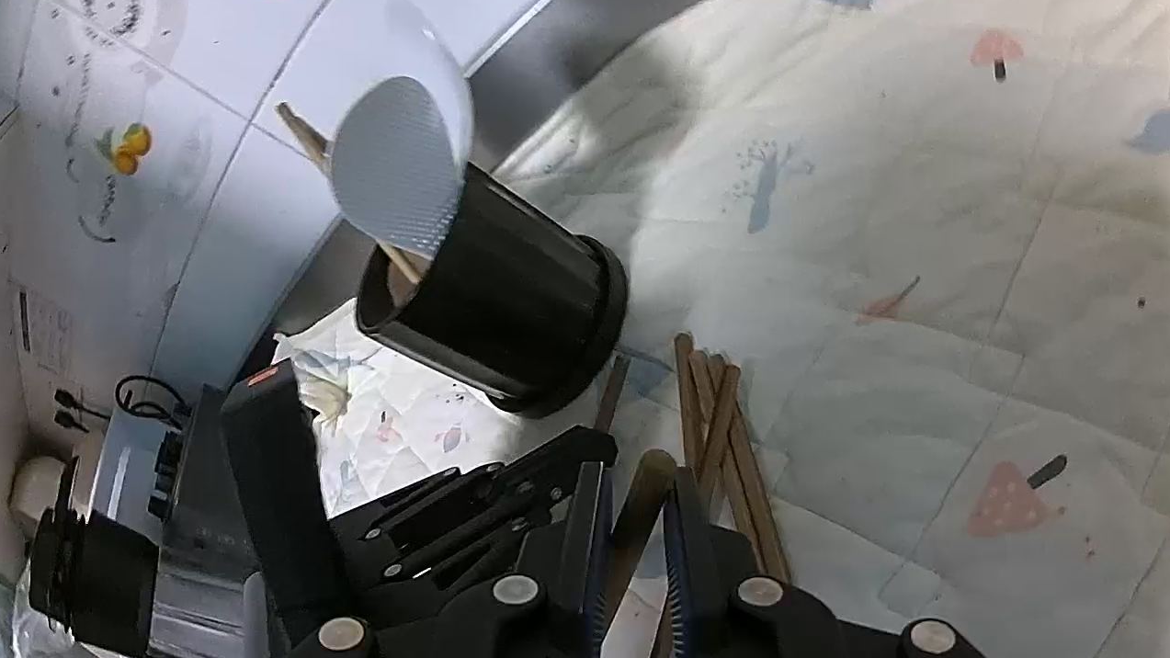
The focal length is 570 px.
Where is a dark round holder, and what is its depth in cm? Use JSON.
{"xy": [515, 311], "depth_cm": 26.3}
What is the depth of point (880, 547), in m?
0.167
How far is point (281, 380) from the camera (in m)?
0.141
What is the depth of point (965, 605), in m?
0.138
